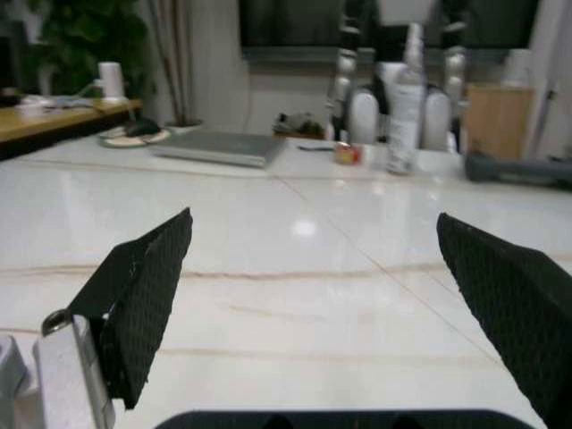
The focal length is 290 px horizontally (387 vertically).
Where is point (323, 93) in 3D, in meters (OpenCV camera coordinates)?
(0.328, -0.723, 2.275)

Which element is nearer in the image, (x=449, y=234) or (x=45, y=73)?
(x=449, y=234)

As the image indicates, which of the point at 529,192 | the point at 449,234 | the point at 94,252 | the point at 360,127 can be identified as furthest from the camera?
the point at 360,127

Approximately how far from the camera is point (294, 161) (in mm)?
677

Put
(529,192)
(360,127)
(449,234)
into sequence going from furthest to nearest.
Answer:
1. (360,127)
2. (529,192)
3. (449,234)

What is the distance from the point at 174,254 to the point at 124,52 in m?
2.812

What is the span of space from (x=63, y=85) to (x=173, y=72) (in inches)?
33.24

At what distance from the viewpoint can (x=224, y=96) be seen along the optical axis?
8.375 feet

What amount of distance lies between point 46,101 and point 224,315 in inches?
65.62

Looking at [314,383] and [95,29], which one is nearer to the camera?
[314,383]

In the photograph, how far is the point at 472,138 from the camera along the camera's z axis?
5.990 feet

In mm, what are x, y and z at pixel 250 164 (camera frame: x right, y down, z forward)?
(-70, -85, 645)

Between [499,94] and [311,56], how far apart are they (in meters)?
1.207

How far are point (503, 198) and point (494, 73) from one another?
6.113 ft

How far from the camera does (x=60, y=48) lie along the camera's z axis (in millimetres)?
2189

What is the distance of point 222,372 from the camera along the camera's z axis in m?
0.243

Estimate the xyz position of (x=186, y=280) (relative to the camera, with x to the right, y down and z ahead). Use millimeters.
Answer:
(-112, 56, 337)

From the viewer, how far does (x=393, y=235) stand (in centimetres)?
41.2

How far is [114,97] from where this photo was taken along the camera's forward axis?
5.180ft

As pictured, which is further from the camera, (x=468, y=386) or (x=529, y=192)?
(x=529, y=192)

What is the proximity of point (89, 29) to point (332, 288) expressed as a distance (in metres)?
2.556

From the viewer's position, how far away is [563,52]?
59.41 inches

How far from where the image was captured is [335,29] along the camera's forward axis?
2.016 m
